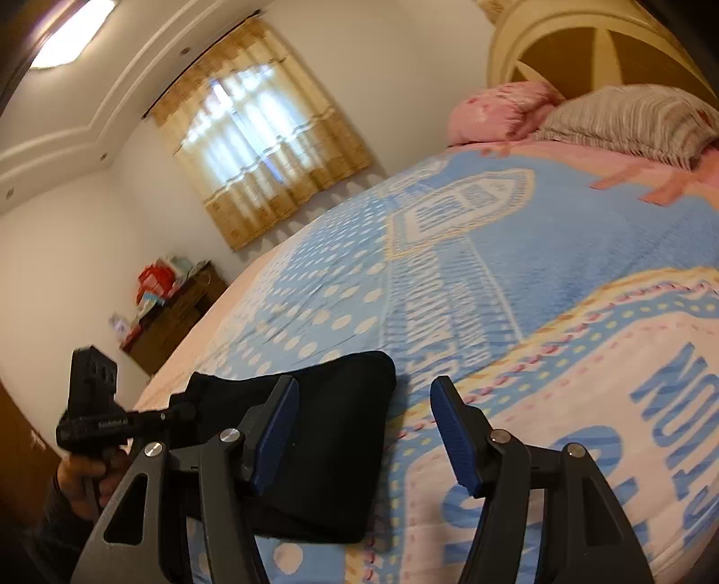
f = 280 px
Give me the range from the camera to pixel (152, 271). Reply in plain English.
The estimated depth of pixel (152, 271) from the camera is 6.9 feet.
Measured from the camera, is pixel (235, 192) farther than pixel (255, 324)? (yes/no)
yes
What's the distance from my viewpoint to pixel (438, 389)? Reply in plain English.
From the viewpoint of this photo, pixel (438, 389) is 0.3 feet away.
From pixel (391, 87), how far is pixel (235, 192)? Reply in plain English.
The 3D distance between pixel (391, 87) and pixel (235, 192) comes to 5.3 feet.
